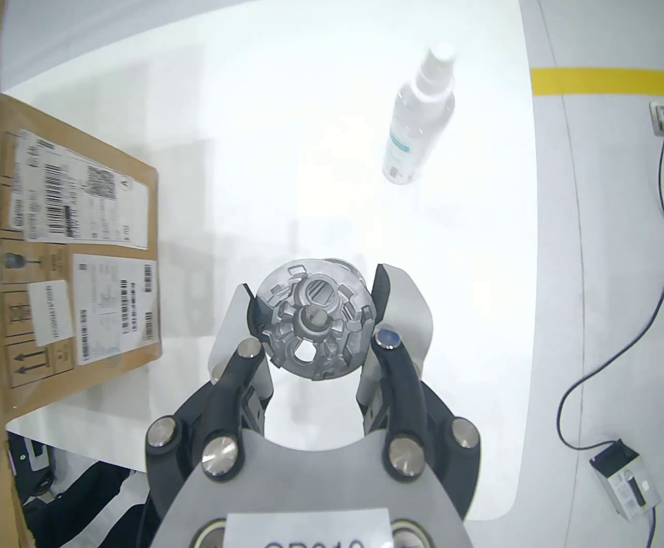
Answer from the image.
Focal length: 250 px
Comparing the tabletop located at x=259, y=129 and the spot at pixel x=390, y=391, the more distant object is the tabletop located at x=259, y=129.
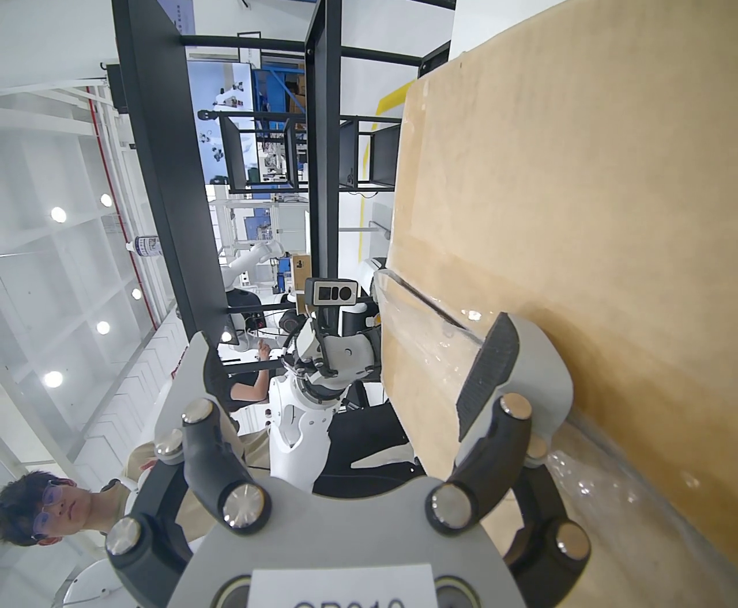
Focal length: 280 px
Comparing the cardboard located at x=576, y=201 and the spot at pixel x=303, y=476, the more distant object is the spot at pixel x=303, y=476.
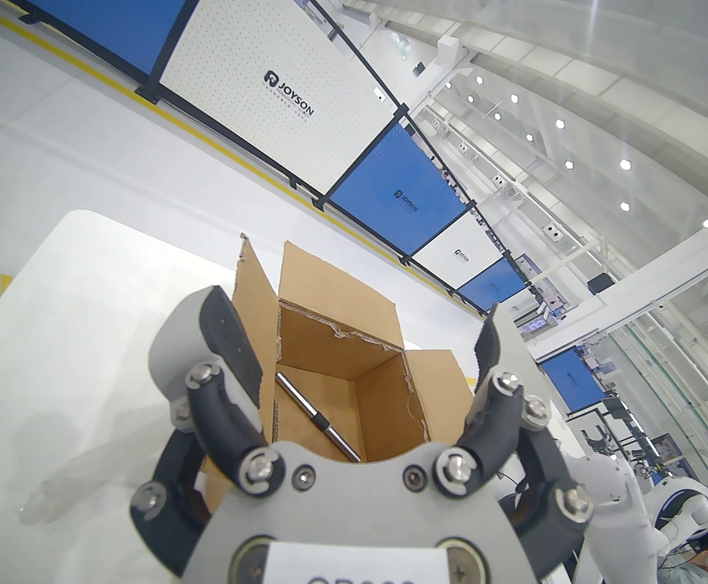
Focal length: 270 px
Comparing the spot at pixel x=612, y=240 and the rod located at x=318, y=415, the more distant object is the spot at pixel x=612, y=240.
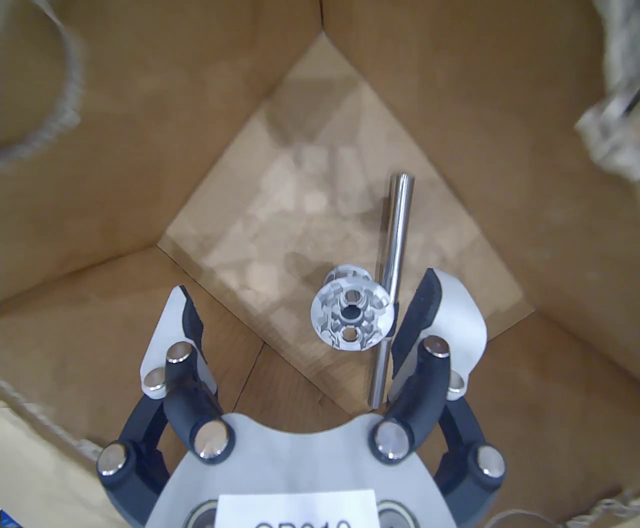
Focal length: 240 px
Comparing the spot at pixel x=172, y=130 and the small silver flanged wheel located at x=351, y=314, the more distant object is the small silver flanged wheel located at x=351, y=314.
